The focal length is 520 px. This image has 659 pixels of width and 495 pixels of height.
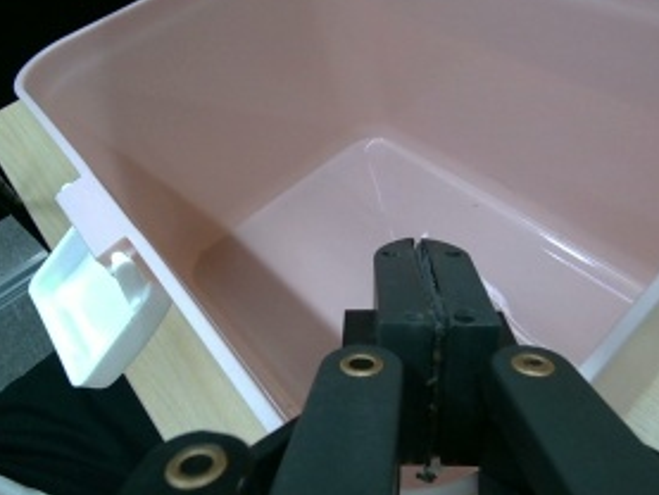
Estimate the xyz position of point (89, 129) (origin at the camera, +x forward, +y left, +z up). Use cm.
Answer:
(22.0, 9.8, 4.8)

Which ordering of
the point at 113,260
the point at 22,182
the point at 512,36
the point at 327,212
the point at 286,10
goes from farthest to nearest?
the point at 22,182 → the point at 327,212 → the point at 286,10 → the point at 512,36 → the point at 113,260

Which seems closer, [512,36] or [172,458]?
[172,458]

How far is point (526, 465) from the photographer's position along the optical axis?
5.8cm

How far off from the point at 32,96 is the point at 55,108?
11 millimetres

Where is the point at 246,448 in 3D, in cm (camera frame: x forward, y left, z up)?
(5.9, 0.9, -2.3)

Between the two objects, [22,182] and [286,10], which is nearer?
[286,10]

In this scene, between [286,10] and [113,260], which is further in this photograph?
[286,10]

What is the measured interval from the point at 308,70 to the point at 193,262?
0.119 meters

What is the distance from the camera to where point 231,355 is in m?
0.089

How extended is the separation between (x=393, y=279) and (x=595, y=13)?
0.128 meters

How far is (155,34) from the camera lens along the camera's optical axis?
218 millimetres

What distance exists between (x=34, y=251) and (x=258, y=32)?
49.90 inches

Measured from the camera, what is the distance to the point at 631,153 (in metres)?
0.179

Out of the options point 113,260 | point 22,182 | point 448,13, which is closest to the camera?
point 113,260

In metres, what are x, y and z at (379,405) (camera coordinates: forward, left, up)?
(0.063, -0.006, -0.019)

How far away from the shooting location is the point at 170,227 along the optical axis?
0.883ft

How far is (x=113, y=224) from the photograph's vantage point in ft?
0.411

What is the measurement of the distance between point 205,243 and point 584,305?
0.638 feet

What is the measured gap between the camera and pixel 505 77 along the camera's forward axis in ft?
0.683

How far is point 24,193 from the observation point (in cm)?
37.8

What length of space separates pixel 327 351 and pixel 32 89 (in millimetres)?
154

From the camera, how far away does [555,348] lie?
8.17 inches
